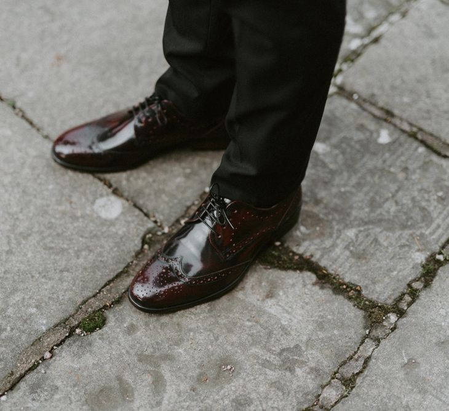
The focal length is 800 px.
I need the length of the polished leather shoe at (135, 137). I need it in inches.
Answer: Looks like 10.8 inches.
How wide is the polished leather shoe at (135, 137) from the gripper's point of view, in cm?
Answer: 8.9 centimeters wide.
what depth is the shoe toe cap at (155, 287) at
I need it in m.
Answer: I'd say 1.122 meters.
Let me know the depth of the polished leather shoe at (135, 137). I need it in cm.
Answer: It's roughly 126.3 centimeters from the lens.
